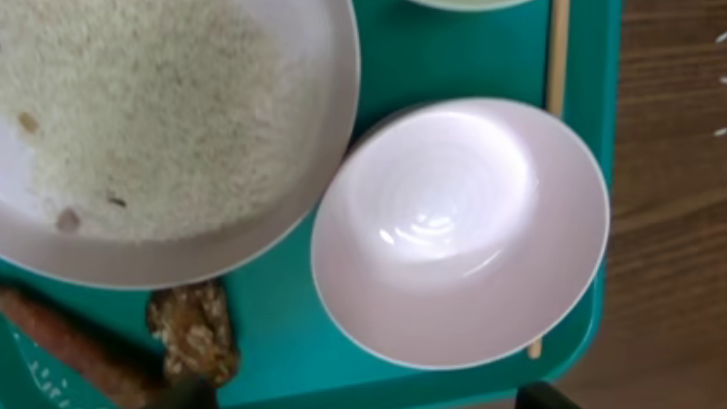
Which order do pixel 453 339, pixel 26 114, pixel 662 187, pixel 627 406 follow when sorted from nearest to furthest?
1. pixel 26 114
2. pixel 453 339
3. pixel 662 187
4. pixel 627 406

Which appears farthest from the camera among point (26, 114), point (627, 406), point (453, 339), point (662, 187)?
point (627, 406)

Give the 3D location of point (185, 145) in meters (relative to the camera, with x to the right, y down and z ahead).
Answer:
(-0.074, -0.024, 0.233)

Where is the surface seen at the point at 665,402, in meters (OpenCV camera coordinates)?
(0.183, 0.120, 0.336)

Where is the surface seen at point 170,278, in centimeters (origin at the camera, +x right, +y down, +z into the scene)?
(-8.4, 3.2, 24.3)

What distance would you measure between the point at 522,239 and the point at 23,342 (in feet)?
0.80

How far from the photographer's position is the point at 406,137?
244 mm

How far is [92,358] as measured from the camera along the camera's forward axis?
0.848 ft

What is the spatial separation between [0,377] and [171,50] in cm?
18.0

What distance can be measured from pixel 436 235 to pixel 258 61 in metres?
0.11

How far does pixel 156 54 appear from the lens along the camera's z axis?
0.22 metres

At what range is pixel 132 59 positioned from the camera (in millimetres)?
216

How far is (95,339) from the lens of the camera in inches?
10.44

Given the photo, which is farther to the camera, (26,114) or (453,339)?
(453,339)

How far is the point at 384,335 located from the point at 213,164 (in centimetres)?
10.3

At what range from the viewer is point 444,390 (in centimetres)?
30.0

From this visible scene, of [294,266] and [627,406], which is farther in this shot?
[627,406]

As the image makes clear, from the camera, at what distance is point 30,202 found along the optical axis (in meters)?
0.24

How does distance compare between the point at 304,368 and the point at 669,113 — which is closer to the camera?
the point at 669,113

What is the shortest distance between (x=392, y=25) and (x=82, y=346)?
7.88 inches

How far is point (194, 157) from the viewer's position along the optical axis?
23.6cm

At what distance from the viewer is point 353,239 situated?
250 millimetres

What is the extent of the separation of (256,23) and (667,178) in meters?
0.21
